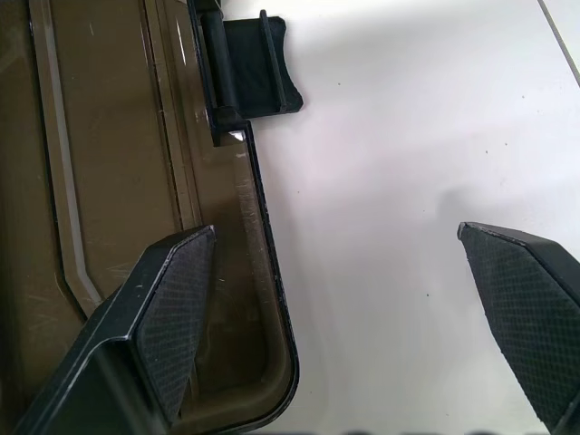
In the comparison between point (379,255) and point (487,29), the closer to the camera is point (379,255).
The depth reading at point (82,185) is 99 millimeters.
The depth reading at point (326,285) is 109 millimeters.
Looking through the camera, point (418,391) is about 104 millimeters away.
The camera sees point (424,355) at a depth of 107 millimeters.
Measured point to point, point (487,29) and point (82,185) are 152 millimeters apart.
